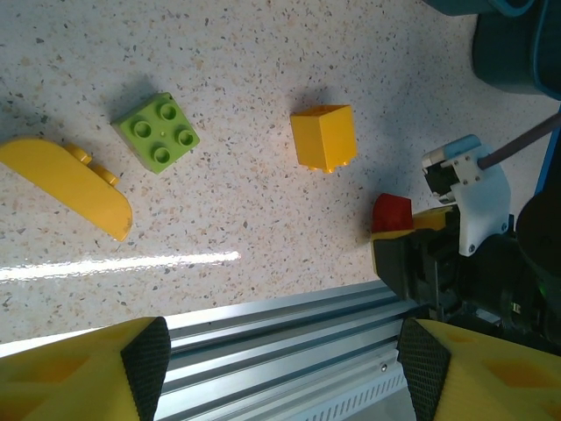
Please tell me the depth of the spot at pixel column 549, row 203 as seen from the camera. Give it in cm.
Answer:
16.3 cm.
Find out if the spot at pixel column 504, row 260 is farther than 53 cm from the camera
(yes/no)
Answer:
No.
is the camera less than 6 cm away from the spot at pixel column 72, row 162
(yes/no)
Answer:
No.
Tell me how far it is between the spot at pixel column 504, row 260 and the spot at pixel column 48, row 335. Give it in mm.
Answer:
284 mm.
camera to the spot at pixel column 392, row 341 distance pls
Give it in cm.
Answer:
42.5 cm.
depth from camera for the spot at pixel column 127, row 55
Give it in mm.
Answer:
178 mm.
